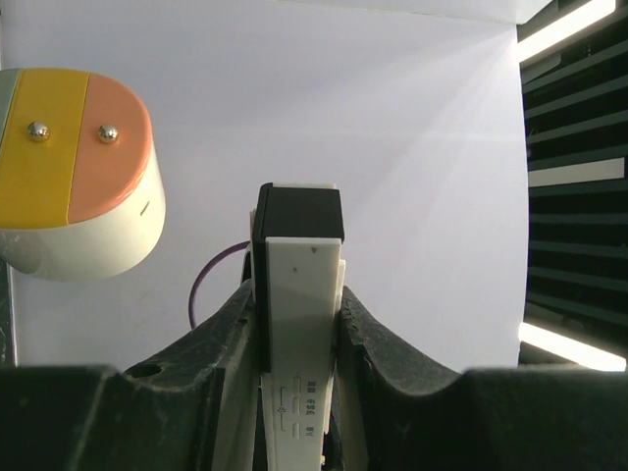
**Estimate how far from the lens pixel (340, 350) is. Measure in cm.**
10.1 cm

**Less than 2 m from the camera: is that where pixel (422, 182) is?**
yes

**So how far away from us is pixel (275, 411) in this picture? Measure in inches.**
5.8 in

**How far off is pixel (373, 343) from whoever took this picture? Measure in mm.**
90 mm

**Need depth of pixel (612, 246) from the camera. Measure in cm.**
195.9 cm

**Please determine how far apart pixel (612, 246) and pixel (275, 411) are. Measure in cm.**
228.1 cm

